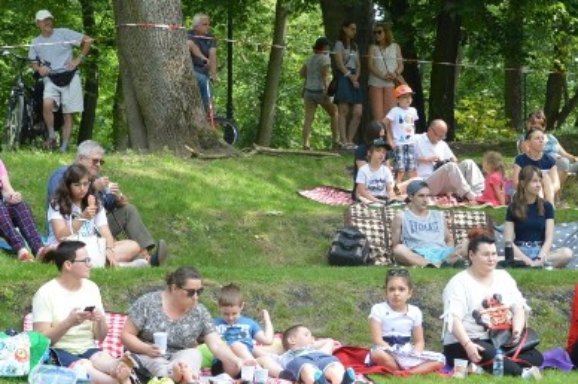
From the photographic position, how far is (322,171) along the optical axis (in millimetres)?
20535

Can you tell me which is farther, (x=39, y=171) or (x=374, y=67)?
(x=374, y=67)

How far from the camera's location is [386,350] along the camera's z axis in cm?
1227

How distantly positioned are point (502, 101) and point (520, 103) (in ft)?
27.0

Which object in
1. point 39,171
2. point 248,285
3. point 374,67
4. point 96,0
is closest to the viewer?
point 248,285

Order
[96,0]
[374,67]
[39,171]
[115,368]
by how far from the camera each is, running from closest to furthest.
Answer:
[115,368]
[39,171]
[374,67]
[96,0]

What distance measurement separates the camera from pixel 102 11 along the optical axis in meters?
34.9

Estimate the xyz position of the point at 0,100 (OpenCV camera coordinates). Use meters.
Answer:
(-6.73, -2.14, 36.68)

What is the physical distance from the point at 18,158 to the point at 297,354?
6.57 m

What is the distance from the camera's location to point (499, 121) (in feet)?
133

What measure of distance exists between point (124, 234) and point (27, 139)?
6087mm

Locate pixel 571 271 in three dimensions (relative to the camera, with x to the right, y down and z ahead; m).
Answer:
(2.72, 0.77, 15.25)

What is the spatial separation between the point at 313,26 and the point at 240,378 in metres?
38.2

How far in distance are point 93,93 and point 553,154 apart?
1787 centimetres

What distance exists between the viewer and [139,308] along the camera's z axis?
11.8 meters

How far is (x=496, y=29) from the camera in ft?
93.4

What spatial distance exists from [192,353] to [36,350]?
3.70 feet

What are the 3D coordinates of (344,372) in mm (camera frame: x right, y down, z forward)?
(395, 1280, 11134)

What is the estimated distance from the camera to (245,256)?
16267mm

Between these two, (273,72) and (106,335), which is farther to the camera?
(273,72)

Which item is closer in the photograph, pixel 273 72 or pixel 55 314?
pixel 55 314

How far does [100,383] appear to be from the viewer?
1125cm

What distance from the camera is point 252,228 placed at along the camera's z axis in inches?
666
